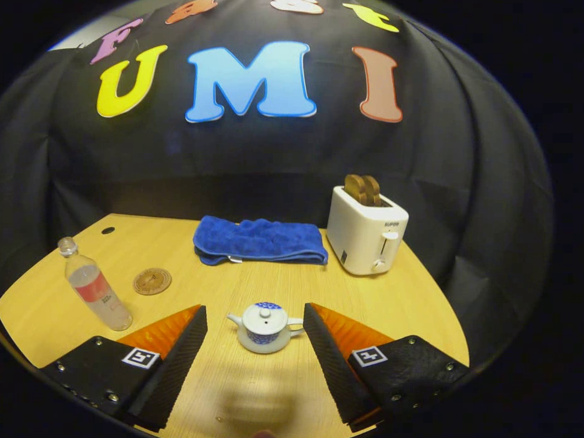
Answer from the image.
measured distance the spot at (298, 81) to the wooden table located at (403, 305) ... 0.642 m
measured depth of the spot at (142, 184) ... 0.532 m
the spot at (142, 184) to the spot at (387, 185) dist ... 0.809 m
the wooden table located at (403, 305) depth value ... 0.320 m
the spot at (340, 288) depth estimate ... 0.383 m
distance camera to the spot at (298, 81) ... 0.421 m
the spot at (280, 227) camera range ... 0.541 m
